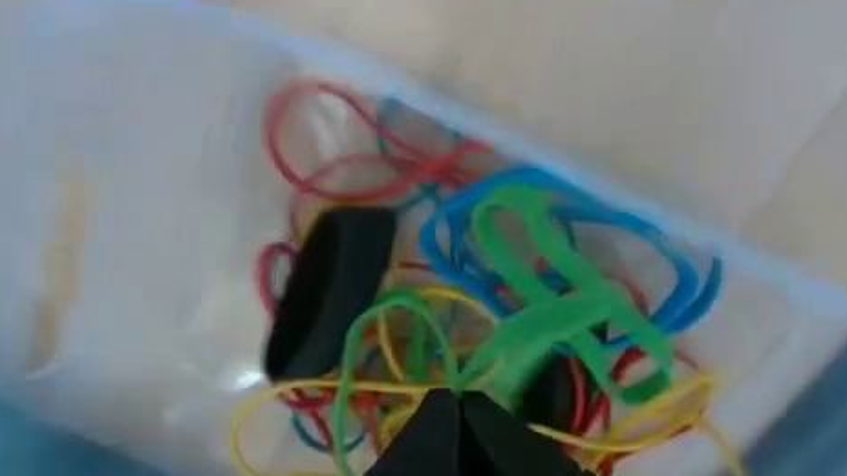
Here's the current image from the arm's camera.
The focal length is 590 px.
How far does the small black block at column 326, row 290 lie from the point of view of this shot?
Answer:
Around 16.5 centimeters.
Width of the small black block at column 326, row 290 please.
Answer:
Best guess: 2.5 centimeters.
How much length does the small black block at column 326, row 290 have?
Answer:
Estimated 5.7 centimeters.
